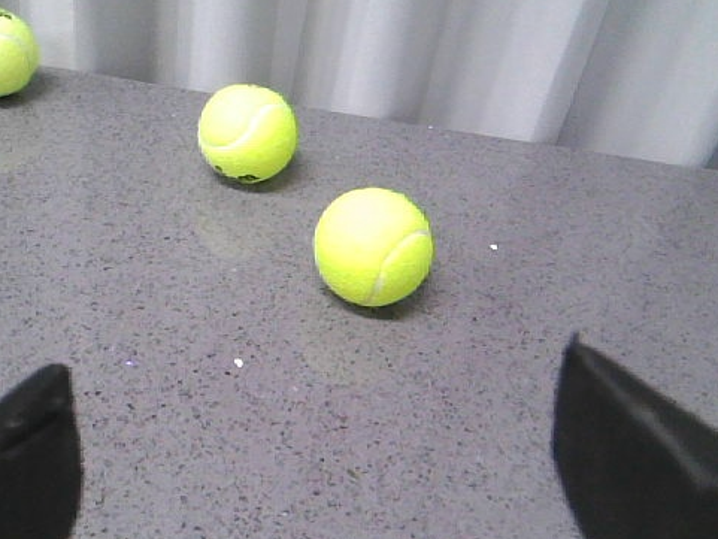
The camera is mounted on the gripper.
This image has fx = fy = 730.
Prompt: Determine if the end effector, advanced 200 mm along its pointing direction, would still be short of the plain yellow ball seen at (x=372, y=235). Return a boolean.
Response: True

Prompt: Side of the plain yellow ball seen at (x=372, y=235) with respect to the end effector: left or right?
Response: right

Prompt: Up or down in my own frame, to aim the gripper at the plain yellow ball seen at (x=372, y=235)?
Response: Down

